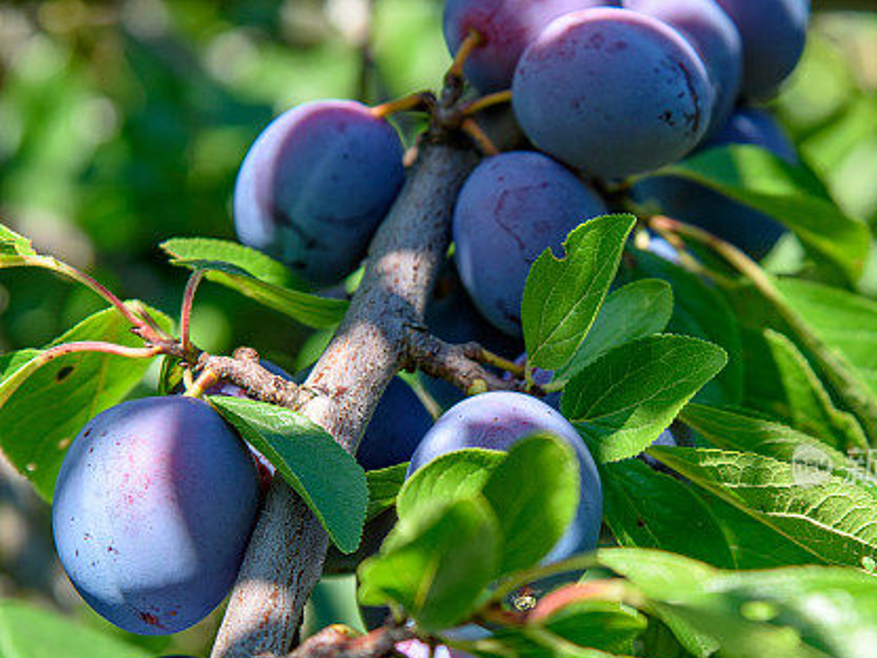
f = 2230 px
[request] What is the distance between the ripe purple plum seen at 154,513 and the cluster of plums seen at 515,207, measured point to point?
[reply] The distance separating the ripe purple plum seen at 154,513 and the cluster of plums seen at 515,207 is roughly 0.096 m.
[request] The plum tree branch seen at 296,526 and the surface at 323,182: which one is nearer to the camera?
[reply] Looking at the plum tree branch seen at 296,526 and the surface at 323,182, the camera sits closer to the plum tree branch seen at 296,526.
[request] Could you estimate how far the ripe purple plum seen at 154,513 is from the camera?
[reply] The ripe purple plum seen at 154,513 lies at roughly 0.365 m from the camera.
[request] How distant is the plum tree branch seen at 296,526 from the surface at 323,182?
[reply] From the surface at 323,182 to the plum tree branch seen at 296,526 it is 0.092 m.
